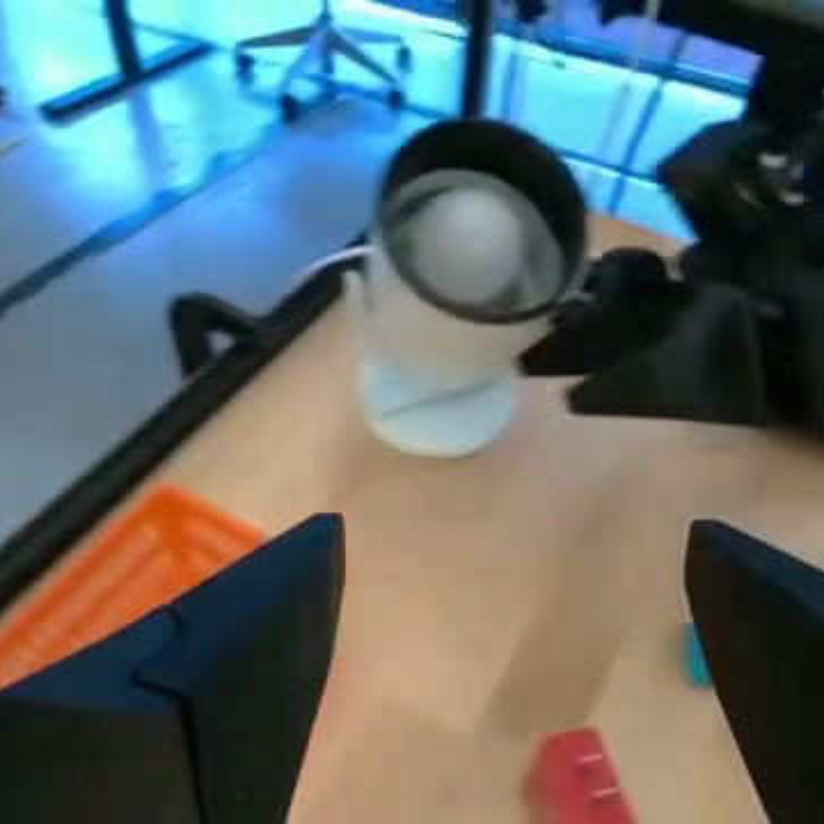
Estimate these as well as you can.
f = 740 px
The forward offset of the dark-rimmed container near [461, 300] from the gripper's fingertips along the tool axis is 0.280 m.
